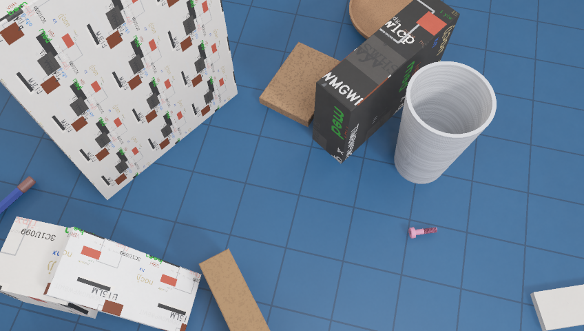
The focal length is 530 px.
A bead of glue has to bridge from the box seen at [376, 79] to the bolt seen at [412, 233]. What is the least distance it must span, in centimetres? 8.7
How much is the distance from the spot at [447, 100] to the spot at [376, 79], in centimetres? 7.1
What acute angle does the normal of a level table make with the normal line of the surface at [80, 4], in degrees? 90
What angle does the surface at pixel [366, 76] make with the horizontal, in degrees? 0
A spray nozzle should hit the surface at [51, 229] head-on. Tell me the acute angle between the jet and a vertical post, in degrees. 0
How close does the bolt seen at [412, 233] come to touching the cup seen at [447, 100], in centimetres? 4.3
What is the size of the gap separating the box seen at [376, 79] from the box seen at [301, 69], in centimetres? 1.2
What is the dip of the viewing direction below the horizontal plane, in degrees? 65
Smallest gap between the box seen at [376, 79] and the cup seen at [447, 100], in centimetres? 1.7
